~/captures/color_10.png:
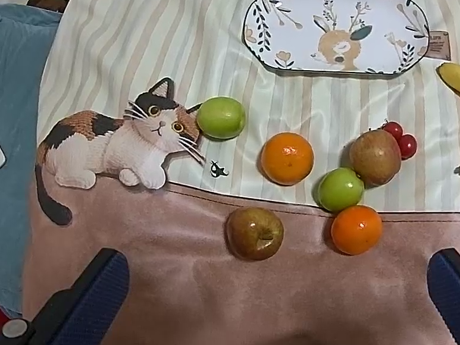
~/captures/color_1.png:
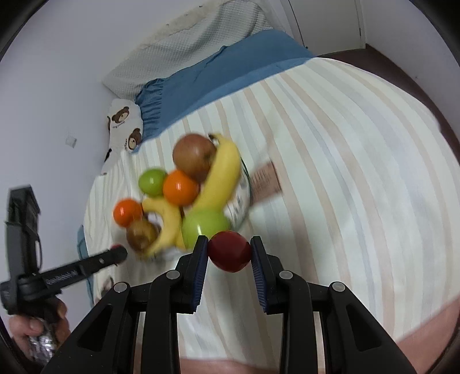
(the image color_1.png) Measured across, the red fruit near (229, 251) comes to 1.1 in.
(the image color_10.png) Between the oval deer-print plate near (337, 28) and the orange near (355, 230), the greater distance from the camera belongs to the oval deer-print plate.
